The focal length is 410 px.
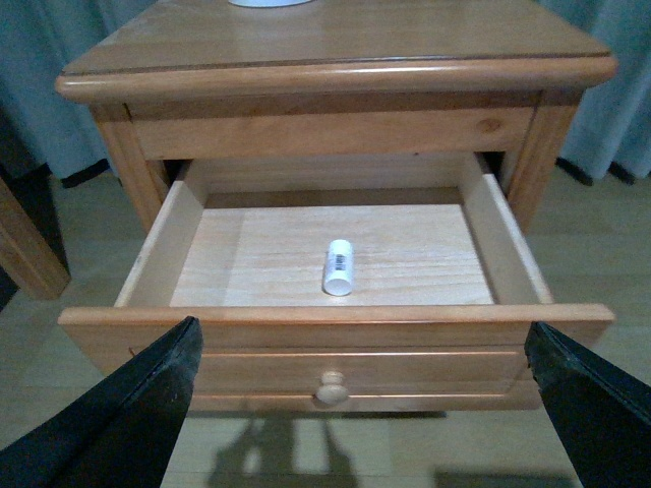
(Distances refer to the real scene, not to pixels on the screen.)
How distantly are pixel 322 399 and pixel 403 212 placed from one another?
0.262 m

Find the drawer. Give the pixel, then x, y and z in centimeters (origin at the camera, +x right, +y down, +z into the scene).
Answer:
(407,254), at (8.9, 0.5, 44.2)

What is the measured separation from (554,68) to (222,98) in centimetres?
27.4

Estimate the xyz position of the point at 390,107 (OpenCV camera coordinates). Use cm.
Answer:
(5.7, -12.5, 35.5)

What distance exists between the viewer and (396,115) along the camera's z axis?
36.1 cm

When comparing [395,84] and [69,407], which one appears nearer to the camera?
[69,407]

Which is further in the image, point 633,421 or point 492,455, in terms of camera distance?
point 492,455

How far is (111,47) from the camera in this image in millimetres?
386

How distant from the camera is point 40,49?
0.834 m

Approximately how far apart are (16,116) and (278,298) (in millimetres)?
896

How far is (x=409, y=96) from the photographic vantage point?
34.8 cm

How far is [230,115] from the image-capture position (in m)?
0.362

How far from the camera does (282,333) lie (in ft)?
0.895

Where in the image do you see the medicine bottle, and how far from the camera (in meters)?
[338,268], 0.396 meters

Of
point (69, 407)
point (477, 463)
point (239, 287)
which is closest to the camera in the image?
point (69, 407)

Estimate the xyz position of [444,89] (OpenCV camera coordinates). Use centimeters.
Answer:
(9.9, -13.3, 33.7)

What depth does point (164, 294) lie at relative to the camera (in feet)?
1.262

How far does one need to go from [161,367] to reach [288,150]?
329 millimetres

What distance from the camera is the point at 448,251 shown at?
17.42 inches
